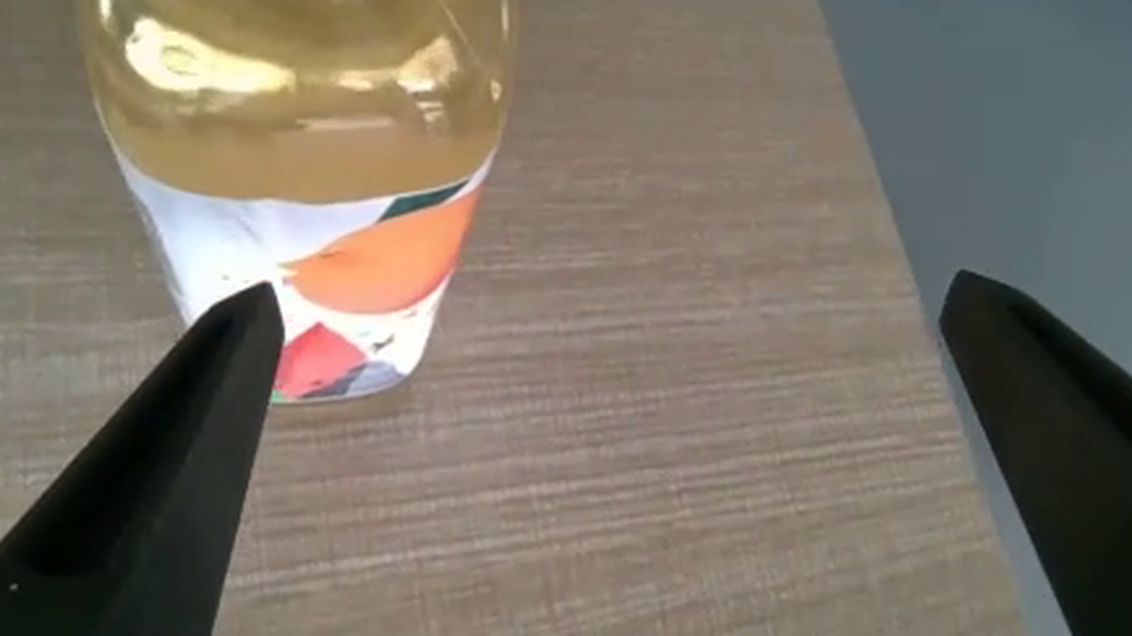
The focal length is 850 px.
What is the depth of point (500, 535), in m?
0.239
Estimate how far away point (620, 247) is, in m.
0.288
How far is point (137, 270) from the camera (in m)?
0.240
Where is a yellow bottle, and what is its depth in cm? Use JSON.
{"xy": [296, 30], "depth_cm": 11.2}
